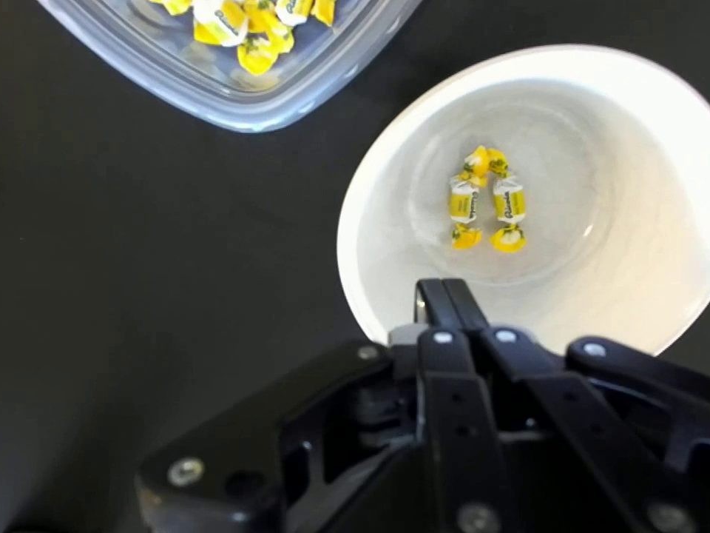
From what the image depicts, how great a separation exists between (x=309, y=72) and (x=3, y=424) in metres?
0.35

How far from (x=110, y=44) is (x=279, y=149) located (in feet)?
0.32

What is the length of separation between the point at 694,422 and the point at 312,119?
0.750 ft

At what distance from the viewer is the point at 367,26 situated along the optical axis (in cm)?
21.3

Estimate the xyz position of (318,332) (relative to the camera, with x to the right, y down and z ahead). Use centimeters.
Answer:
(-2.3, 4.2, 34.6)

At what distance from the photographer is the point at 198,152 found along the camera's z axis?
0.972 ft

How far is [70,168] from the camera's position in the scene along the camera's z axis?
30.3cm

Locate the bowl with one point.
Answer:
[649, 215]

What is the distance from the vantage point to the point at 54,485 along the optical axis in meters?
0.42

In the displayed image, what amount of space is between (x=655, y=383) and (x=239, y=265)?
255 mm

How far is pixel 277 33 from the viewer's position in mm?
259

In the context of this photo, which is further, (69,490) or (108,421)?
(69,490)

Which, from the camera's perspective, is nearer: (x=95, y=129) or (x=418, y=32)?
(x=418, y=32)

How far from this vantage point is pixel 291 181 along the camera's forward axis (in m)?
0.30

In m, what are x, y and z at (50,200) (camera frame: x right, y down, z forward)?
(-0.176, -0.038, 0.312)

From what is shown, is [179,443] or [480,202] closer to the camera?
[179,443]

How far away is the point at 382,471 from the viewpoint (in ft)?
0.29

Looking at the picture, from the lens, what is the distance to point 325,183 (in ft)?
0.99
